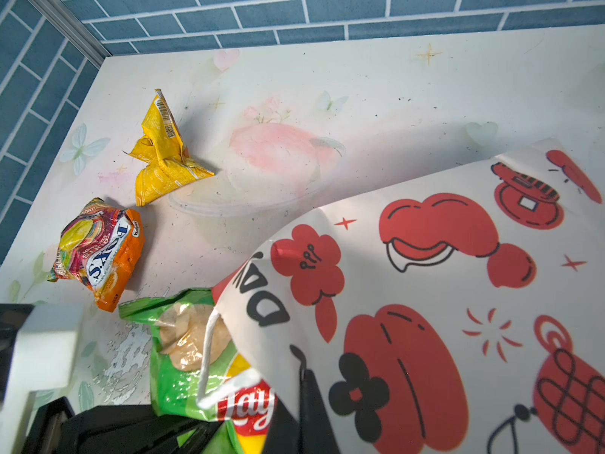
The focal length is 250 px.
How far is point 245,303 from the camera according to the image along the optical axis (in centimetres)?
9.4

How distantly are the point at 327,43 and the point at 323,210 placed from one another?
0.373m

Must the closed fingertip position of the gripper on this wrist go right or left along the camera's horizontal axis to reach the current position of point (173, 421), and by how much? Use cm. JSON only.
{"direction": "left", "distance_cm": 7.4}

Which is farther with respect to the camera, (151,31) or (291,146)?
(151,31)

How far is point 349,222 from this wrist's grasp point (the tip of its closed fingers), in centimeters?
8.8

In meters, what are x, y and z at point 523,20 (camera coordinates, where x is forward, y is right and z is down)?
(0.361, 0.293, -0.258)

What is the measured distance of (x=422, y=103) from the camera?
347mm

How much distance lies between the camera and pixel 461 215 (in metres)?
0.159

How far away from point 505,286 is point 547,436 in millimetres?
61

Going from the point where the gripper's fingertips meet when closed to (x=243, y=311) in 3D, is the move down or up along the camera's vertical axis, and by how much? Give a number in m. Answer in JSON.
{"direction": "up", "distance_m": 0.025}

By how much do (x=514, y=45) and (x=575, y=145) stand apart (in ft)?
0.483

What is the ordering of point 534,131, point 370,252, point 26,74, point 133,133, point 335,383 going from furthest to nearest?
point 26,74
point 133,133
point 534,131
point 370,252
point 335,383

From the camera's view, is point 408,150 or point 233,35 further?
point 233,35

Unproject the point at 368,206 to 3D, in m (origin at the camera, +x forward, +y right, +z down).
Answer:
(0.163, 0.042, -0.011)

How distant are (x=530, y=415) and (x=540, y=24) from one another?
18.58 inches

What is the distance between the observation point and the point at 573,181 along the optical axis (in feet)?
0.564

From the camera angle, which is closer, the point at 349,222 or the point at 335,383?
the point at 335,383

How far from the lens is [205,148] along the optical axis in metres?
0.406

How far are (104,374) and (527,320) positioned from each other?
443 mm

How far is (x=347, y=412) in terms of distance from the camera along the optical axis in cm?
8.8

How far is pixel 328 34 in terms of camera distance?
0.435 meters

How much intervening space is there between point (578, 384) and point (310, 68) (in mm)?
436

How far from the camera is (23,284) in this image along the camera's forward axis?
1.337 feet

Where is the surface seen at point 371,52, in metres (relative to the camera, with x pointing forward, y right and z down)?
(0.395, 0.102, -0.242)

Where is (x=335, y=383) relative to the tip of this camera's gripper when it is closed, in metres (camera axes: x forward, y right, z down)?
(0.002, 0.016, 0.000)

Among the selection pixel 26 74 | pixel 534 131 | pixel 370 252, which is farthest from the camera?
pixel 26 74

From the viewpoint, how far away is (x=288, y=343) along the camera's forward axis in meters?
0.087
